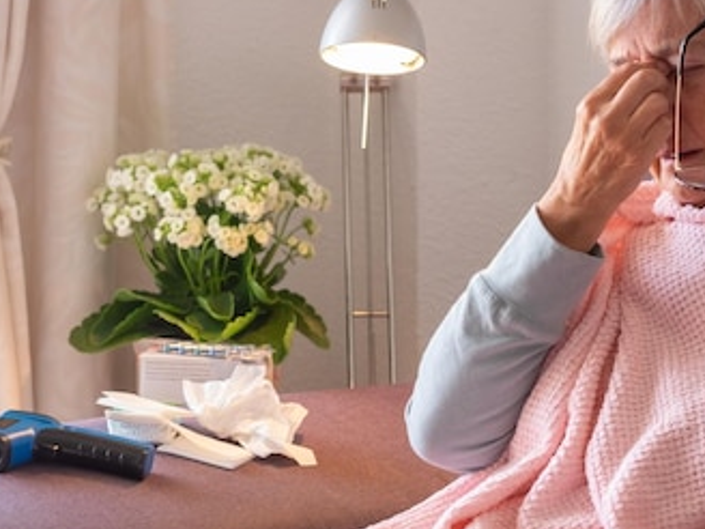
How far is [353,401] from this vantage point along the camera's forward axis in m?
2.54

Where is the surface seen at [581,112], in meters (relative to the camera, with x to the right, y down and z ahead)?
(0.21, -0.14, 1.66)

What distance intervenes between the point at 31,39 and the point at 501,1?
80 centimetres

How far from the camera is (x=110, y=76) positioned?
2.90 meters

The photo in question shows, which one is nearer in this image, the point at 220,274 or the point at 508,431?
the point at 508,431

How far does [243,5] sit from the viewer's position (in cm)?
318

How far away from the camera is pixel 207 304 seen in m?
2.69

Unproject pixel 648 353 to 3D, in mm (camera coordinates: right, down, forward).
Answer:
(278, 84, 1665)

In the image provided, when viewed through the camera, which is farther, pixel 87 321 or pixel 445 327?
pixel 87 321

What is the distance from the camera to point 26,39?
2.91m

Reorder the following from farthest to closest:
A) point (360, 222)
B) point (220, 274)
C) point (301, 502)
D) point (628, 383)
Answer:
point (360, 222)
point (220, 274)
point (301, 502)
point (628, 383)

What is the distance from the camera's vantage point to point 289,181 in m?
2.79

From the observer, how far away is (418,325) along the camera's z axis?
3.11 m

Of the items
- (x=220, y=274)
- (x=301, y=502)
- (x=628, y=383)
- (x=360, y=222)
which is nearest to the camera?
(x=628, y=383)

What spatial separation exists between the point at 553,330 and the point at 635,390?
0.09m

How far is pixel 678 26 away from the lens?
164cm

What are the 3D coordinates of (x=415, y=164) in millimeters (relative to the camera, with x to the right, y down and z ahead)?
(110, -173, 3073)

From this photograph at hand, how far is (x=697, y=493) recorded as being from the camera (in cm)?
156

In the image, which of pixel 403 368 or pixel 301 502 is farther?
pixel 403 368

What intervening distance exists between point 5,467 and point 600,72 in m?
1.28

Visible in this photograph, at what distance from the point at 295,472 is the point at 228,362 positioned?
47 cm

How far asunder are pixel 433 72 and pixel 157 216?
598 mm

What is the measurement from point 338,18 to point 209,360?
54cm
